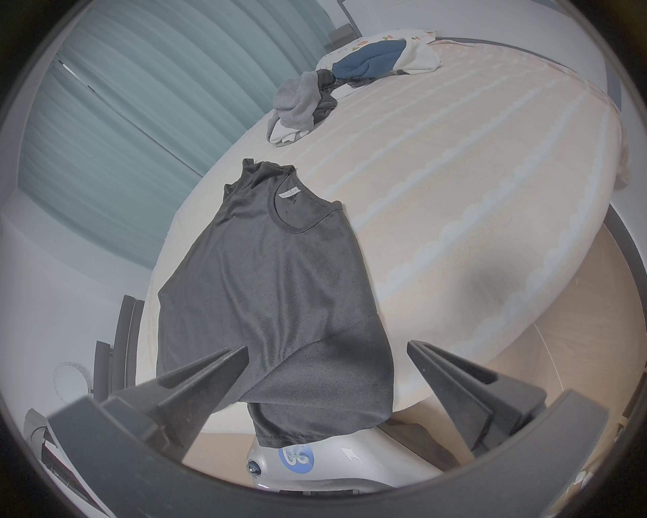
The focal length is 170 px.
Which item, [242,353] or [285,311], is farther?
[285,311]

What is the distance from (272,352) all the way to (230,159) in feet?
3.062

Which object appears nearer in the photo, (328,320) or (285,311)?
(328,320)

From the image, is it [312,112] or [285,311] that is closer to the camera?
[285,311]

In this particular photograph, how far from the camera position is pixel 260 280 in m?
0.223

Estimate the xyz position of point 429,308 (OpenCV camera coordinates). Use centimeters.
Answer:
(8.1, 3.7, 11.7)

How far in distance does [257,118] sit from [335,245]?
1577mm

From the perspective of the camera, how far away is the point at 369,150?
0.225 metres

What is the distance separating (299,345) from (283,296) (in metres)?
0.057

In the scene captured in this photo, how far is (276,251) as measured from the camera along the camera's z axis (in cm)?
22.9

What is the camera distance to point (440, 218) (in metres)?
0.138

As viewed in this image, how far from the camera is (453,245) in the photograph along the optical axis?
12.4cm

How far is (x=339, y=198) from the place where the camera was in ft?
0.707

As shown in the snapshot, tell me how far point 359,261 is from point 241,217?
0.896 ft

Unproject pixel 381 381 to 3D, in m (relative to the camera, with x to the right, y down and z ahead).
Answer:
(0.043, 0.090, 0.109)

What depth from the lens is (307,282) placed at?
0.180 metres

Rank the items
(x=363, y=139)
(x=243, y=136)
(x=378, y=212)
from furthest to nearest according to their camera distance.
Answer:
(x=243, y=136) → (x=363, y=139) → (x=378, y=212)

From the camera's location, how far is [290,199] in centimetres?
26.4

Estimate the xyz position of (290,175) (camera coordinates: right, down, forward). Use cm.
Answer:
(-5.8, -15.1, 29.5)

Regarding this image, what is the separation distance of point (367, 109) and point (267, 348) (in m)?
0.448

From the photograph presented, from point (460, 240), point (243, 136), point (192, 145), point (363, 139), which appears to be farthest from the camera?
point (192, 145)

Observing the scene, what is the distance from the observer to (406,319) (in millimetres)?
122

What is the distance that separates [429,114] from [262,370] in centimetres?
41.5
